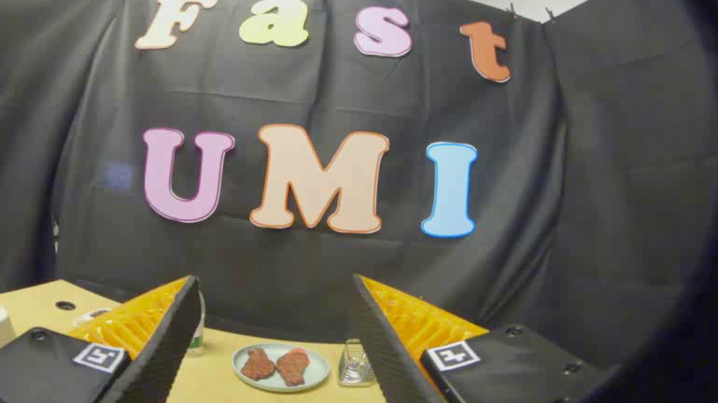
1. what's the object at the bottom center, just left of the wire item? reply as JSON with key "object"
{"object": "oval plate with two brown meat-like pieces"}
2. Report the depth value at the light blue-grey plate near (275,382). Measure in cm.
49.1 cm.
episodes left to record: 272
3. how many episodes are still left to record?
272 episodes
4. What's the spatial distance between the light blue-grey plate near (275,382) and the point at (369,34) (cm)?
112.4 cm.
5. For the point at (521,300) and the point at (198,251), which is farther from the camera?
The point at (521,300).
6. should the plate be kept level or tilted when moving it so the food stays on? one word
Level
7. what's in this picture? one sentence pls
A two-fingered gripper with yellow ribbed finger pads faces a pale yellow table with a plate of brown meat-like pieces and a small wire item, in front of a black curtain with colorful letters reading "Fast UMI".
